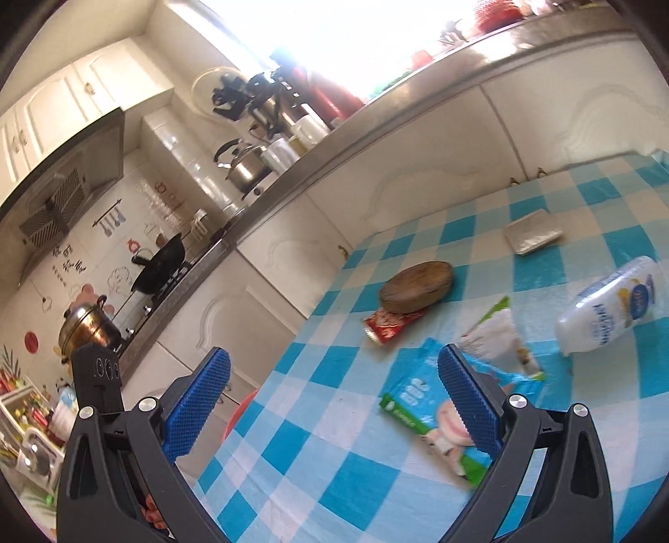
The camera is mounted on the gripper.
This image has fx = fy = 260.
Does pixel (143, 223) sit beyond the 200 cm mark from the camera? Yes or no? No.
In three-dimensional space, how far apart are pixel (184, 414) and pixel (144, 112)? Roughly 144.1 cm.
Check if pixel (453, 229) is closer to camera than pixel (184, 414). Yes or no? No.
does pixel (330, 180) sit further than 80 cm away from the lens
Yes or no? No.
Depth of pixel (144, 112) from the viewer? Roughly 80.5 cm.
